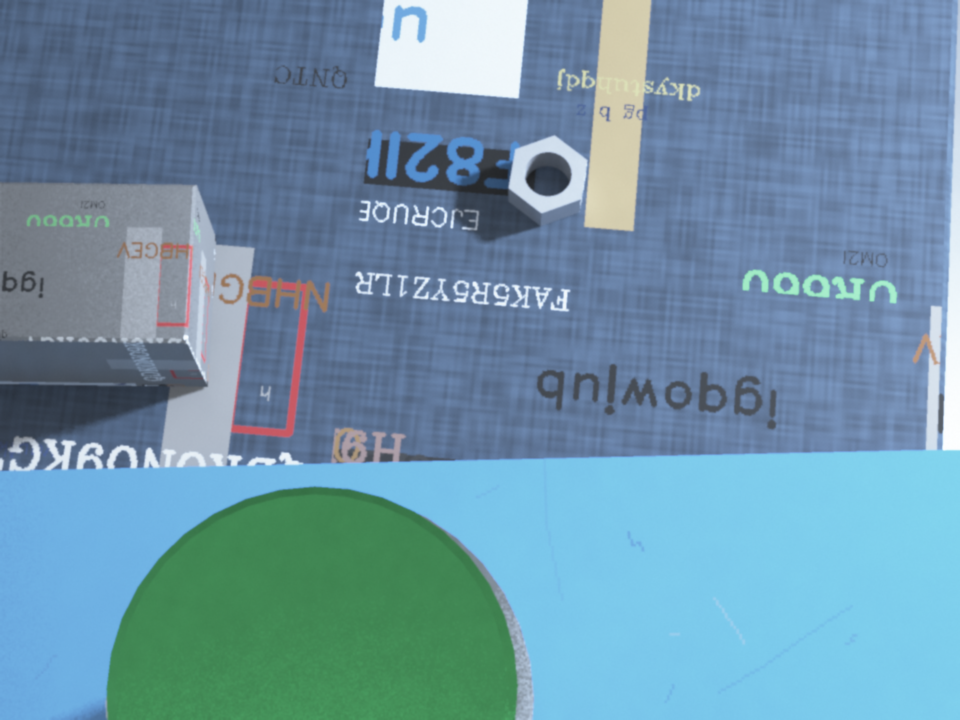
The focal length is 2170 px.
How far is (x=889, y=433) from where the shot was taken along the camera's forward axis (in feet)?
1.842

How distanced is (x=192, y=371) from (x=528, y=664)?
172 millimetres

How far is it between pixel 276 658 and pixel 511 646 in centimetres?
4.2

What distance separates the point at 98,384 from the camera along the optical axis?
56.5cm

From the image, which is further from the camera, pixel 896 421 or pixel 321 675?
pixel 896 421

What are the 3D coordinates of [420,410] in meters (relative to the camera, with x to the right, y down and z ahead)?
(-0.015, 0.013, 0.564)

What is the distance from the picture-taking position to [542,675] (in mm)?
542

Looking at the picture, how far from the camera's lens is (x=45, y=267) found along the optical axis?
1.747 feet

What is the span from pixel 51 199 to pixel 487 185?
0.117 metres

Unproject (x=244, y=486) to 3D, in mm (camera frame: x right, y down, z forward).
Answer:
(-60, 32, 556)

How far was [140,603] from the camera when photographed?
1.294ft

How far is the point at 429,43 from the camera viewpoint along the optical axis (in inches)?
23.36

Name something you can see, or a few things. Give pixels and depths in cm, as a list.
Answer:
- nut (557, 159): 57.7 cm

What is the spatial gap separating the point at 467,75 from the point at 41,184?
0.122 meters

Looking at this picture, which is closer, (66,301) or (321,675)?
(321,675)

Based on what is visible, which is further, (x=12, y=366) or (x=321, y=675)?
(x=12, y=366)

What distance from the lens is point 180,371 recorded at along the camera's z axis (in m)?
0.552

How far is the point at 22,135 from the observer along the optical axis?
586mm
